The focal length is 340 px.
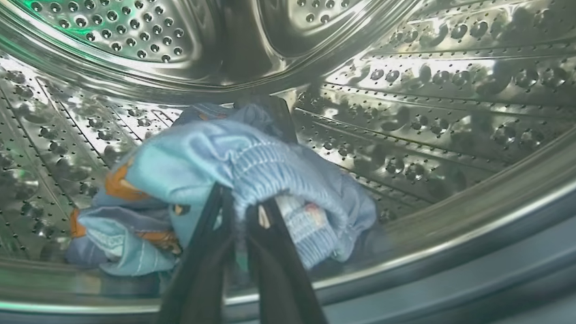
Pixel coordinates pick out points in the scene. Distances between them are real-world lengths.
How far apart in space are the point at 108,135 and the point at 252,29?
0.616 ft

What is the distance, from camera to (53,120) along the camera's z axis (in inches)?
11.41

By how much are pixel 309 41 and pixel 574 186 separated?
294mm

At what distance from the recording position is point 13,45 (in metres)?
0.292

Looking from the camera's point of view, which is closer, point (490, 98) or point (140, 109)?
point (490, 98)

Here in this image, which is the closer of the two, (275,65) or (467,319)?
(467,319)

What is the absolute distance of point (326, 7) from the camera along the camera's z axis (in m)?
0.354

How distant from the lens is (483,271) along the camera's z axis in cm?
14.2

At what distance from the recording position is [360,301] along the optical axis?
148 millimetres

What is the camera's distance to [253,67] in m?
0.389

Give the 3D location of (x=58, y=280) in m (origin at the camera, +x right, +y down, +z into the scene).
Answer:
(-0.097, 0.051, 0.137)

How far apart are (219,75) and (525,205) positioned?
0.325 meters

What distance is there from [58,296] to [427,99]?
291 mm

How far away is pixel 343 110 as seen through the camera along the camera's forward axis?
0.348 m

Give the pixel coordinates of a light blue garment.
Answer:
[236,166]

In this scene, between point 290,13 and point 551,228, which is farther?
point 290,13

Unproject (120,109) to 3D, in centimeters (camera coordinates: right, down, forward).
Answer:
(-18.1, -5.6, 34.5)

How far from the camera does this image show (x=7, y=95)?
0.875 ft
